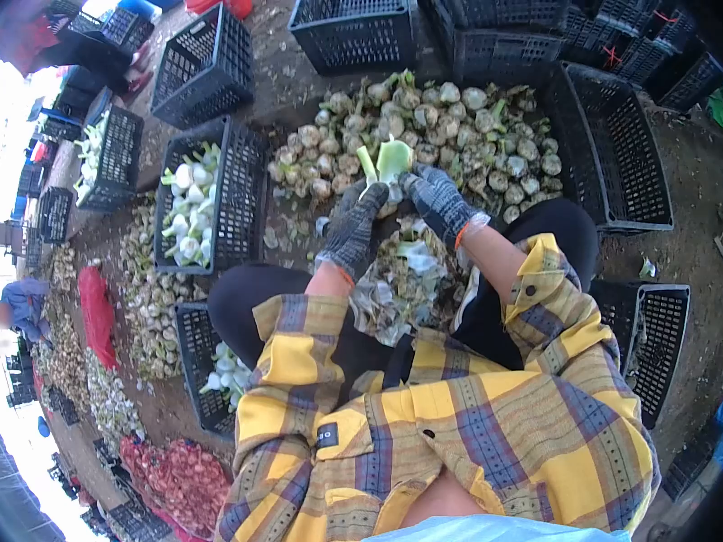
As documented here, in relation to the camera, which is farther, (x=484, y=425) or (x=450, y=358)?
(x=450, y=358)

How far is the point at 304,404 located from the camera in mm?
286

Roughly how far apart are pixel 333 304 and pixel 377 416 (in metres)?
0.14

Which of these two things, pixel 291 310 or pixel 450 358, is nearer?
pixel 291 310

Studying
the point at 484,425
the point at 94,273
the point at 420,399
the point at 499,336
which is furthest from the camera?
the point at 94,273

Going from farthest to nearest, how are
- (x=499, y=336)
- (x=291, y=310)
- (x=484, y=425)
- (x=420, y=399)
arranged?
(x=499, y=336), (x=291, y=310), (x=420, y=399), (x=484, y=425)

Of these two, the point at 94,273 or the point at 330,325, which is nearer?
the point at 330,325

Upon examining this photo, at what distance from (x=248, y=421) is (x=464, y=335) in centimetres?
33.4

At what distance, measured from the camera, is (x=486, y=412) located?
228 millimetres

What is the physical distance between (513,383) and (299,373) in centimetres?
23.3

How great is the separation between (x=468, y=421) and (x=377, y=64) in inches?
33.52

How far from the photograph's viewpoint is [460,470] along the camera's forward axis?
0.16 meters

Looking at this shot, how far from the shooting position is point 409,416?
0.843ft

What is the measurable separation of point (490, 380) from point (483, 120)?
58.9 cm

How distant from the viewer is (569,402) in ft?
0.55

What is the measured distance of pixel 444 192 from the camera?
29.9cm

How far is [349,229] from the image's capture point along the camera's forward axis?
33.3cm

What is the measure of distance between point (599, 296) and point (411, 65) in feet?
2.86

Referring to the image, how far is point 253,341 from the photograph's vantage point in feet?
1.10

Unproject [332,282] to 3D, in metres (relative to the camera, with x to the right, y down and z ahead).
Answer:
(-0.036, 0.015, 0.341)

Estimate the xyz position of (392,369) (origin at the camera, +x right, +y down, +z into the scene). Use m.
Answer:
(0.047, 0.147, 0.393)

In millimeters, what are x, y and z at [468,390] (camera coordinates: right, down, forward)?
(116, 128, 264)

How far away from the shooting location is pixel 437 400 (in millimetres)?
272
